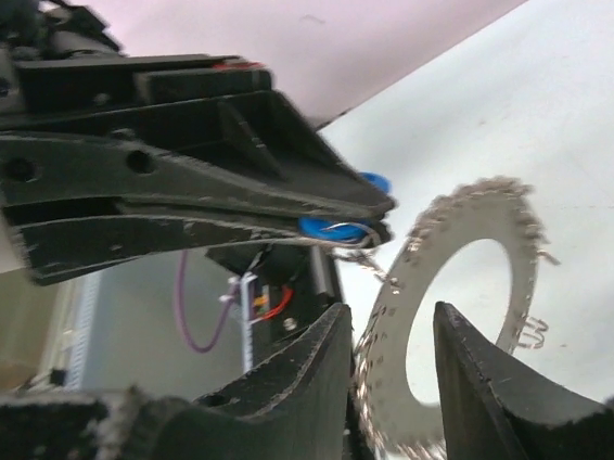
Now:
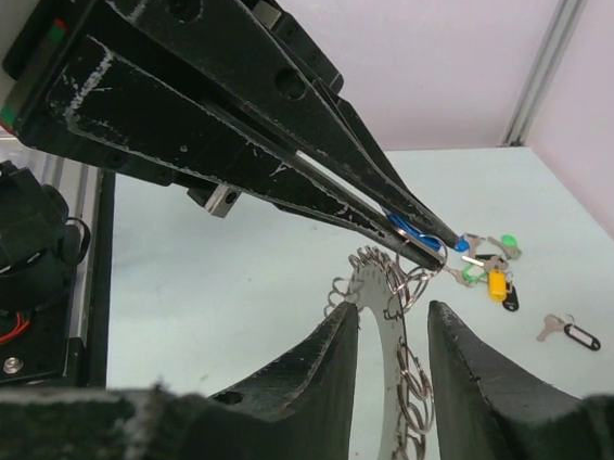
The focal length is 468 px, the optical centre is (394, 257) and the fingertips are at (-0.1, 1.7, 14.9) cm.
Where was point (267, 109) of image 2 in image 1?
[142, 190]
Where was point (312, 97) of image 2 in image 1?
[164, 162]
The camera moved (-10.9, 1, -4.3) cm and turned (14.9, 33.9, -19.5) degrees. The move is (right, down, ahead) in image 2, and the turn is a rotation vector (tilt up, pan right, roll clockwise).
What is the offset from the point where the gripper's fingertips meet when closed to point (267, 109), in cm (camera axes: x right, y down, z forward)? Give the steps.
Match in image 1: (142, 190)
Lens distortion: small
With the camera's turn undone = (142, 190) rotated by (-14.9, -33.9, 19.5) degrees = (-387, 99)
Shift in x = -387 - 267 = -654 px
Pixels from centre = -387 - 394 = -781 px
Depth = (focal length * move right - pixels from centre * move ahead) / shift = (468 * (-10.9) - (-781) * (-4.3)) / (-654) = (-5101.2 - 3358.3) / (-654) = -8459.5 / (-654) = 12.9 cm
Right of the camera = (x - centre x) * depth / focal length = (267 - 394) * 12.9 / 468 = -3.5 cm
Down from the camera = (y - centre y) * depth / focal length = (109 - 257) * 12.9 / 468 = -4.1 cm
Offset = (right, down, depth) - fingertips = (-3.5, -4.1, 12.9) - (-0.1, 1.7, 14.9) = (-3.4, -5.8, -2.0) cm
Would the fingertips close on that exact spot? no
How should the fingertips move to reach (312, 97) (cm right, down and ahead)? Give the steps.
Match in image 1: (164, 162)
Lens distortion: small
With the camera's turn undone = (164, 162) rotated by (-14.9, -33.9, 19.5) degrees = (-294, 82)
Shift in x = -294 - 312 = -606 px
Pixels from centre = -294 - 394 = -688 px
Depth = (focal length * move right - pixels from centre * move ahead) / shift = (468 * (-10.9) - (-688) * (-4.3)) / (-606) = (-5101.2 - 2958.4) / (-606) = -8059.6 / (-606) = 13.3 cm
Right of the camera = (x - centre x) * depth / focal length = (312 - 394) * 13.3 / 468 = -2.3 cm
Down from the camera = (y - centre y) * depth / focal length = (97 - 257) * 13.3 / 468 = -4.5 cm
Offset = (right, down, depth) - fingertips = (-2.3, -4.5, 13.3) - (-0.1, 1.7, 14.9) = (-2.2, -6.2, -1.6) cm
Would the fingertips close on that exact spot? no
